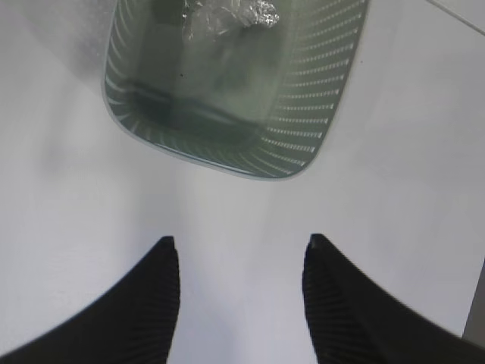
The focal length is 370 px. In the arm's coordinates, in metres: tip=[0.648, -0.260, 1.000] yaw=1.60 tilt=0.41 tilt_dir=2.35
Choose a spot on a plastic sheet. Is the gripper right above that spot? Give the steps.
Plastic sheet: pixel (227, 14)
Where the gripper would land: (160, 163)
Gap right in the image ~ 0.051 m
Gap up in the image ~ 0.117 m
Image right, in the arm's axes = (cos(yaw), sin(yaw)) = (cos(1.60), sin(1.60)) = (-0.029, 1.000)
Image up, in the arm's axes = (-sin(yaw), cos(yaw)) = (-1.000, -0.029)
Move = gap right * image right + gap up * image up = 0.051 * (-0.029, 1.000) + 0.117 * (-1.000, -0.029) = (-0.118, 0.048) m
Goal = tip + move = (0.648, -0.260) + (-0.118, 0.048) = (0.530, -0.212) m
Distance to move = sqrt((-0.118)**2 + 0.048**2) = 0.127 m
Lined up (within 0.02 m)? 0.127 >= 0.02, so no
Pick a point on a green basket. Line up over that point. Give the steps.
Green basket: pixel (303, 144)
Where the gripper would land: (160, 163)
Gap right in the image ~ 0.094 m
Gap up in the image ~ 0.019 m
Image right, in the arm's axes = (cos(yaw), sin(yaw)) = (cos(1.60), sin(1.60)) = (-0.029, 1.000)
Image up, in the arm's axes = (-sin(yaw), cos(yaw)) = (-1.000, -0.029)
Move = gap right * image right + gap up * image up = 0.094 * (-0.029, 1.000) + 0.019 * (-1.000, -0.029) = (-0.022, 0.093) m
Goal = tip + move = (0.648, -0.260) + (-0.022, 0.093) = (0.626, -0.167) m
Distance to move = sqrt((-0.022)**2 + 0.093**2) = 0.096 m
Lined up before the move (within 0.02 m)? 0.096 >= 0.02, so no
